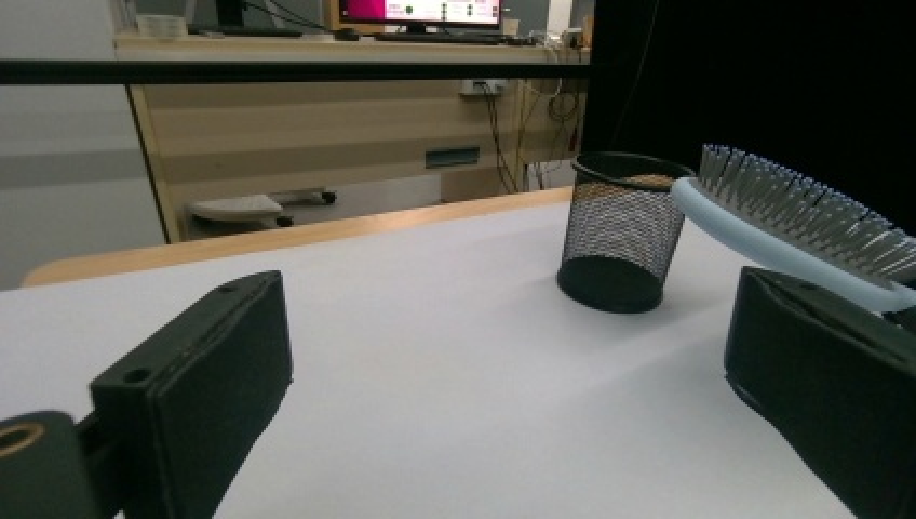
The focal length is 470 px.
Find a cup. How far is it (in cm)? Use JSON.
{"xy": [625, 221], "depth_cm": 31.3}
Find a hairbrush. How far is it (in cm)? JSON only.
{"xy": [787, 221], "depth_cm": 23.0}
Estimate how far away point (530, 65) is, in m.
1.295
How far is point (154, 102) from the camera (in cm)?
117.7
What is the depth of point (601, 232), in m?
0.326
